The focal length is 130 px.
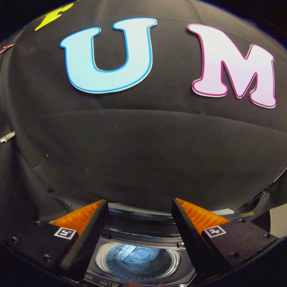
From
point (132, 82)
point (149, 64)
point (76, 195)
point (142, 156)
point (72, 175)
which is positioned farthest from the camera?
point (76, 195)

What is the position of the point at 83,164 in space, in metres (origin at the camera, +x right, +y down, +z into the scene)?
(-0.296, 0.118, 0.588)

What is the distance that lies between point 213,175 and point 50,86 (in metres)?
0.81

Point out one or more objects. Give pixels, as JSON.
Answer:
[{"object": "pale curved band", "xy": [137, 209]}, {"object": "washing machine", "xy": [137, 261]}]

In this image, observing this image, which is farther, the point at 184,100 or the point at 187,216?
the point at 184,100

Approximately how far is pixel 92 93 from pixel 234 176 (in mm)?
726

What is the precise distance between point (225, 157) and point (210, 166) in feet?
0.25

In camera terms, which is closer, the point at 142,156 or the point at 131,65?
the point at 131,65

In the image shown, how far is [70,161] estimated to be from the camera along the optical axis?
23.26 inches

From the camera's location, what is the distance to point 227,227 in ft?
0.20

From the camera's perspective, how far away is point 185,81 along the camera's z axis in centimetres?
32.5

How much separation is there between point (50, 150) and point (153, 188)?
595 millimetres

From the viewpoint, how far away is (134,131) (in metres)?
0.45

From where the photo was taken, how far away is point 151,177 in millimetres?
573

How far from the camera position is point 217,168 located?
492mm

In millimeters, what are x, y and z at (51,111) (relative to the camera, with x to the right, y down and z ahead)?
(-375, -157, 425)

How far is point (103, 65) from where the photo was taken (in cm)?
32.0

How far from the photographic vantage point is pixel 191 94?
0.35 m
